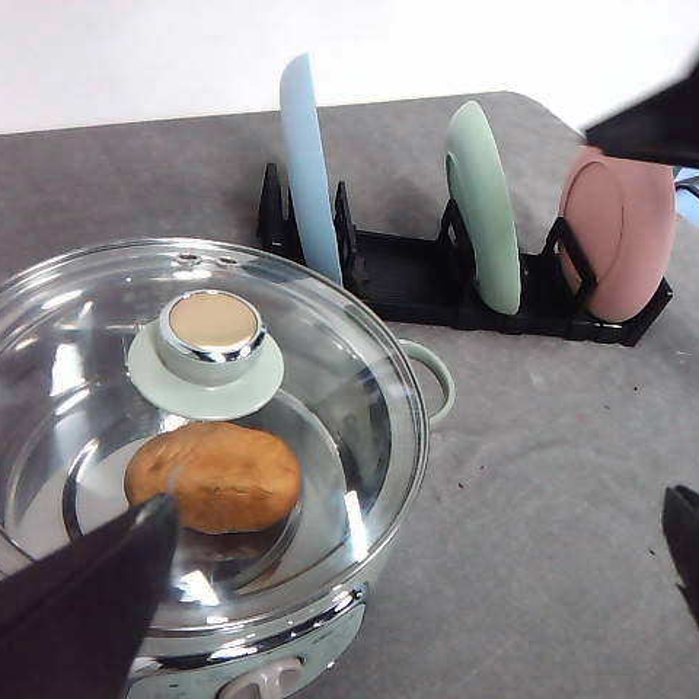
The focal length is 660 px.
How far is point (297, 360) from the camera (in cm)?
44.2
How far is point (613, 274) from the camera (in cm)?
62.3
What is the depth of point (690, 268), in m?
0.895
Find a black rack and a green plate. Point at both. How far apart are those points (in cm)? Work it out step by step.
Black rack: at (414, 280), depth ≈ 68.3 cm
Green plate: at (478, 188), depth ≈ 54.2 cm
Gap in the image plane ≈ 8.3 cm
Depth gap = 68.3 − 54.2 = 14.1 cm
Distance = √(gap in the image plane² + depth gap²) = √(8.3² + 14.1²) = 16.4 cm
